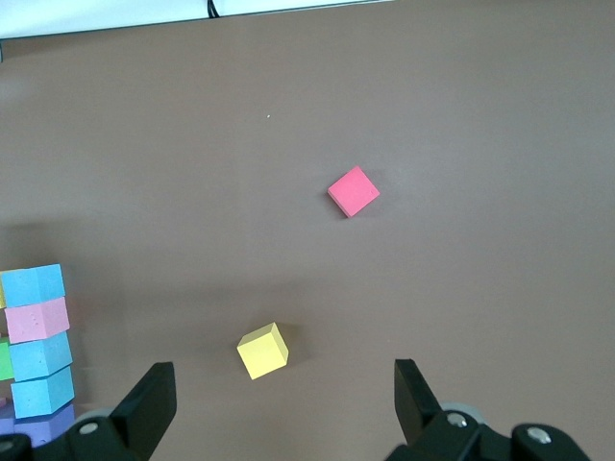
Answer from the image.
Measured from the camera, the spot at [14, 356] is 61.4 cm away.
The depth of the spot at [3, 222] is 67.0 cm.
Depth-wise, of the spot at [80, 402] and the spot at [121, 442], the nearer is the spot at [121, 442].
